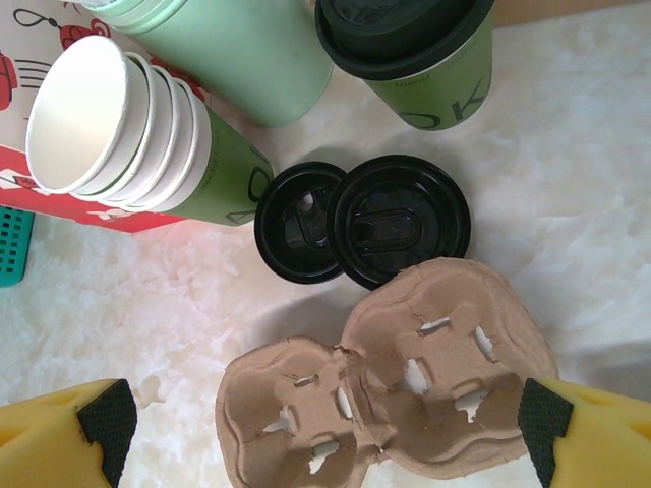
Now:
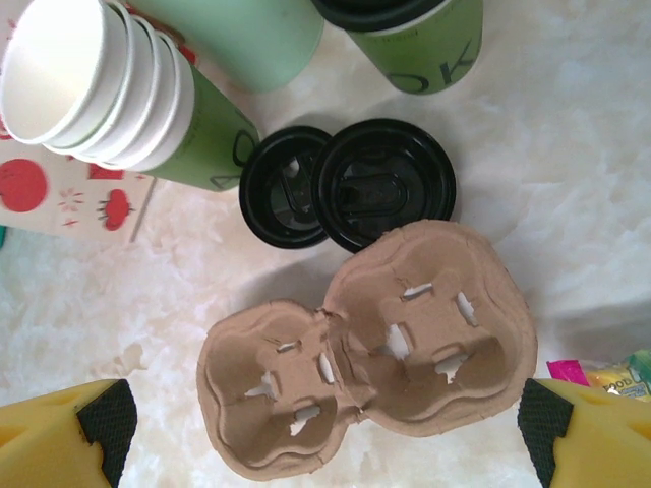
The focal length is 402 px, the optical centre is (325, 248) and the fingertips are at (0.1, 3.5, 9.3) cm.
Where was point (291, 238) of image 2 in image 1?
[306, 272]
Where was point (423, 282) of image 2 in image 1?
[440, 316]
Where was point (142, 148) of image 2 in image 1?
[162, 192]
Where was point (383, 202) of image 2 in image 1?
[398, 238]
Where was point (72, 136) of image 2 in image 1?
[97, 185]
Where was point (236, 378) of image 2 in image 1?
[254, 414]
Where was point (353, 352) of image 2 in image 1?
[372, 390]
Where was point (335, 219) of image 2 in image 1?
[350, 255]
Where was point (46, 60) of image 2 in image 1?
[70, 111]
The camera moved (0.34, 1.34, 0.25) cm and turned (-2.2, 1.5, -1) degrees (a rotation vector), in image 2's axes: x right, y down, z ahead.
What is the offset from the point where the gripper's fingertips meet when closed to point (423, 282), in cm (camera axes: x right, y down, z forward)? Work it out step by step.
Match in image 1: (440, 316)
Lens distortion: small
With the camera's turn undone = (440, 316) rotated by (2.2, -1.5, 1) degrees = (427, 302)
Disparity in y = 302 - 282 = 20 px
Pixels from centre = 302 - 248 = 54 px
Depth = (focal length * move down - pixels from centre * move ahead) / disparity = (402 * 1.34 - 54 * 0.25) / 20 = (538.68 - 13.5) / 20 = 525.18 / 20 = 26.3 cm
Right of the camera = (x - centre x) * depth / focal length = (423 - 325) * 26.3 / 402 = 6.4 cm
Down from the camera = (y - centre y) * depth / focal length = (282 - 248) * 26.3 / 402 = 2.2 cm
From the fingertips = (right, down, depth) - fingertips = (6.4, 2.2, 26.3) - (0.1, 3.5, 9.3) = (6.3, -1.3, 17.0) cm
If I closed now, would that point be between the fingertips? no
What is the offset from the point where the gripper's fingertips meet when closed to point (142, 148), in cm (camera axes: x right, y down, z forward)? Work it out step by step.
Match in image 1: (162, 192)
Lens distortion: small
With the camera's turn undone = (162, 192) rotated by (2.2, -1.5, 1) degrees = (150, 172)
Disparity in y = 172 - 148 = 24 px
Pixels from centre = 172 - 248 = -76 px
Depth = (focal length * move down - pixels from centre * move ahead) / disparity = (402 * 1.34 - (-76) * 0.25) / 24 = (538.68 - (-19)) / 24 = 557.68 / 24 = 23.2 cm
Right of the camera = (x - centre x) * depth / focal length = (142 - 325) * 23.2 / 402 = -10.6 cm
Down from the camera = (y - centre y) * depth / focal length = (148 - 248) * 23.2 / 402 = -5.8 cm
From the fingertips = (right, down, depth) - fingertips = (-10.6, -5.8, 23.2) - (0.1, 3.5, 9.3) = (-10.7, -9.3, 13.9) cm
If I closed now, would that point be between the fingertips? no
